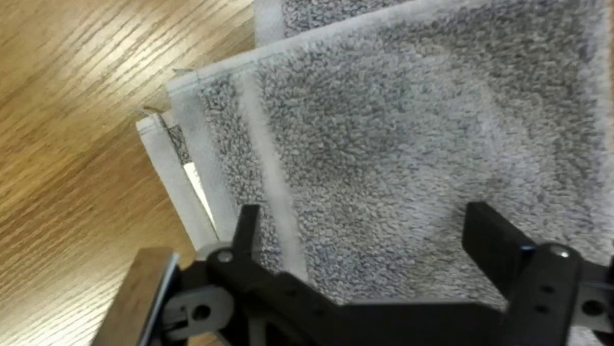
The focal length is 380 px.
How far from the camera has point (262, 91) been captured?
17.2 centimetres

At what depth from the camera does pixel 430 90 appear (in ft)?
0.555

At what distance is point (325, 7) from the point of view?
0.166 metres

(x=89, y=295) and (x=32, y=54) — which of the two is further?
(x=89, y=295)

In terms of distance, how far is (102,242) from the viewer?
201 millimetres

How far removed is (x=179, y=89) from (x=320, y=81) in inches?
2.56

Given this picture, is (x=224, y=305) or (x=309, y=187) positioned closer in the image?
(x=224, y=305)

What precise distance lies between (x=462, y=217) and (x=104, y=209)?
0.181m

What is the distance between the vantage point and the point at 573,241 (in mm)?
183

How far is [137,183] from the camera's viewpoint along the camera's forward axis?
0.191m

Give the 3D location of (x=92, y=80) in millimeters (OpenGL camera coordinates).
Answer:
(-103, 44, -179)

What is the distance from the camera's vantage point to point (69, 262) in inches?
8.10

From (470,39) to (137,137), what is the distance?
16.1cm

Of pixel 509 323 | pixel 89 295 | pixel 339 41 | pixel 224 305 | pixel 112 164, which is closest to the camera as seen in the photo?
pixel 509 323

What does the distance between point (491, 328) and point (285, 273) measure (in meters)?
0.050

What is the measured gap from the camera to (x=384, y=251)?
0.185 m

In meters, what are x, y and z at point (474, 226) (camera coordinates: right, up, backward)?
(0.068, -0.022, -0.154)

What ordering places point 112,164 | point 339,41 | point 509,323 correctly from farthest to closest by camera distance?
point 112,164 > point 339,41 > point 509,323

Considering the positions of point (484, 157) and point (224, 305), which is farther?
point (484, 157)

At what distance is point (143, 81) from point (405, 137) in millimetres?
126

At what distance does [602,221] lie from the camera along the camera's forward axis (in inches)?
7.07

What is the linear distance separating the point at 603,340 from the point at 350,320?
0.089 metres

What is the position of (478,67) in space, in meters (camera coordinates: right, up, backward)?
(0.075, 0.046, -0.166)
